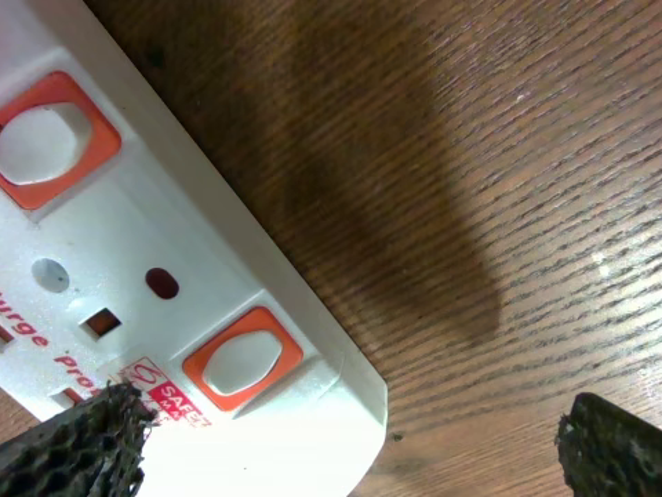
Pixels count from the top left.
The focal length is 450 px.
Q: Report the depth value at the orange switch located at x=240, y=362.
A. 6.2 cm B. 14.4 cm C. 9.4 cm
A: C
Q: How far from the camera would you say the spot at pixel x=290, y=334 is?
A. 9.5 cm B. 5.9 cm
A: A
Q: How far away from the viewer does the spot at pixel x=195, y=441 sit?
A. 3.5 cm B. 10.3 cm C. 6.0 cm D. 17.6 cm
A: B
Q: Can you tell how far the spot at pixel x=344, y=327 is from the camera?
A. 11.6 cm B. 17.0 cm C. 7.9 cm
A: A
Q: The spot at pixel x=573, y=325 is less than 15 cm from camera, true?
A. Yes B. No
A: A
